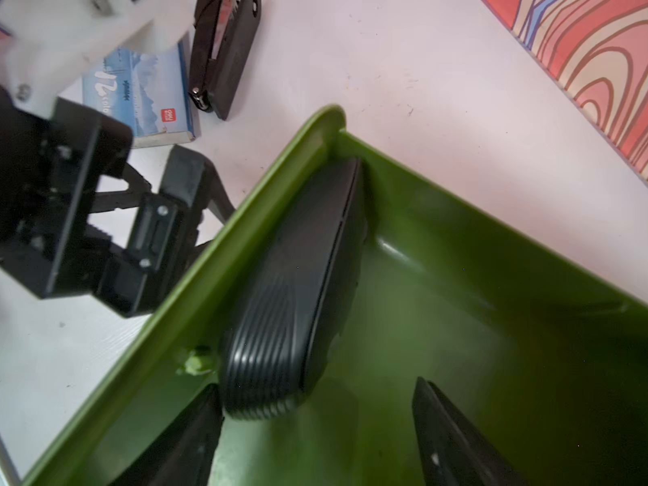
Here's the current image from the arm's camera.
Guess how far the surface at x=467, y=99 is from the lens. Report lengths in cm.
35.2 cm.

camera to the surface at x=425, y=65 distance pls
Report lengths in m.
0.355 m.

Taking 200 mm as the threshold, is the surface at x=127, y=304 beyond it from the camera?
No.

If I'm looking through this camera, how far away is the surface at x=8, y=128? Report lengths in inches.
3.5 in.

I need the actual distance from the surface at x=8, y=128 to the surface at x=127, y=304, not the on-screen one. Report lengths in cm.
6.7 cm.

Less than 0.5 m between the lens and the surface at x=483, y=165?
Yes.

